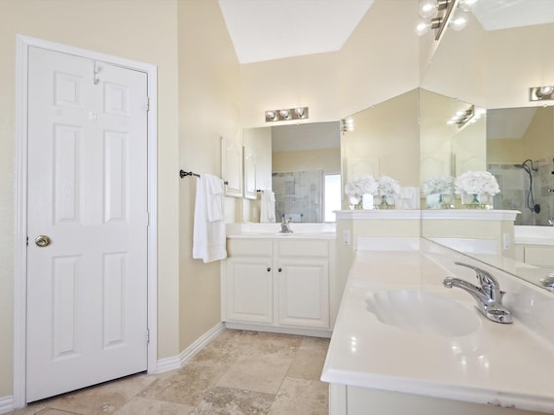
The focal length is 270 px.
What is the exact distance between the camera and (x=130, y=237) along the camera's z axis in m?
1.78

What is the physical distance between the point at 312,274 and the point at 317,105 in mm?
1696

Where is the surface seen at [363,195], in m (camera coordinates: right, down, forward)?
(0.73, -0.10, 2.20)

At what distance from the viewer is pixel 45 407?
153 cm

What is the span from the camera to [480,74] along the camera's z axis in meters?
0.94

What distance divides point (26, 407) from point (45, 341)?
0.34m

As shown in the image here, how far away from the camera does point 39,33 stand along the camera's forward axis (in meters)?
1.62

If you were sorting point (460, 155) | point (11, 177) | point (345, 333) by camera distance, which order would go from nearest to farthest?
point (345, 333) < point (460, 155) < point (11, 177)

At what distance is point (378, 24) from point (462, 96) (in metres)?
1.63

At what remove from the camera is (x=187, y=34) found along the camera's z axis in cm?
205

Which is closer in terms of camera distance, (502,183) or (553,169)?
(553,169)

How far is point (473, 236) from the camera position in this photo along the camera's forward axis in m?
1.09

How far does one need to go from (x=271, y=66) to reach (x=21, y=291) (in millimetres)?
2734

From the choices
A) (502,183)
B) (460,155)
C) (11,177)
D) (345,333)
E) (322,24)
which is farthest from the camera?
(322,24)

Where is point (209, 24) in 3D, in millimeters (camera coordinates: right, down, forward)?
(-584, -1603, 2364)

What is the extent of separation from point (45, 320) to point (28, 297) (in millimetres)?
158

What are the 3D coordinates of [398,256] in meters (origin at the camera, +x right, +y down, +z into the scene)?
(0.76, 0.30, 1.62)

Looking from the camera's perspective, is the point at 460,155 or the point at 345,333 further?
the point at 460,155

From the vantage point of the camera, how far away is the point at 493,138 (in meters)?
0.85

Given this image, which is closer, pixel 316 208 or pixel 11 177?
pixel 11 177

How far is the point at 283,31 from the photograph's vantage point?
2636 millimetres

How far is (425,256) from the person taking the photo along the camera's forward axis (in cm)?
156

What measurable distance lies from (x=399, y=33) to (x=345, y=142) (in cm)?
99
